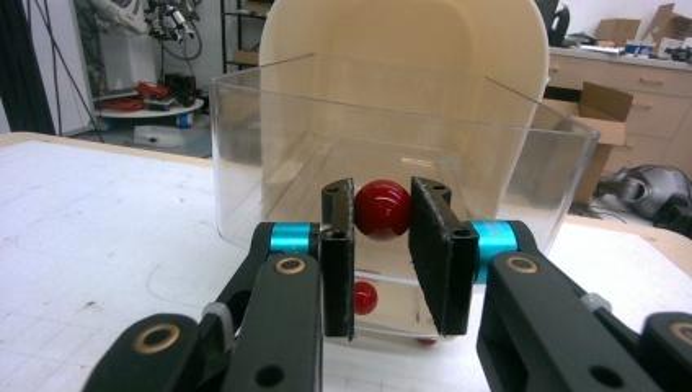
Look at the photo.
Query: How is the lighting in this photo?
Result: Bright and fairly even
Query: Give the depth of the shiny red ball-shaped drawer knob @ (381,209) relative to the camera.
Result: 0.102 m
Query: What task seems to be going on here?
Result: The robot seems to be moving a shiny red ball into or out of a clear plastic box.
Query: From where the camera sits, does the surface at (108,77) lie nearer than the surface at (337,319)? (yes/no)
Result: No
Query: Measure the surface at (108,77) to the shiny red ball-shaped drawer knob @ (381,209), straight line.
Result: 3.380 m
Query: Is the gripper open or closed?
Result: The gripper is partly open, with its two fingers on either side of a red ball.
